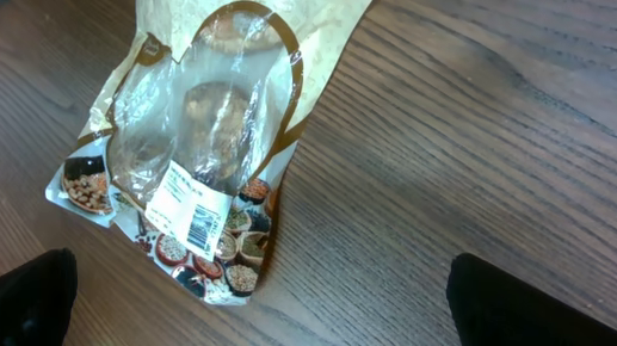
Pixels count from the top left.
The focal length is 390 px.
To line up with the printed barcode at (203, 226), should the gripper head left or head right?

Left

Should the white barcode label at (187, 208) be moved right or left so that it lands in the horizontal middle of the photo?

Right

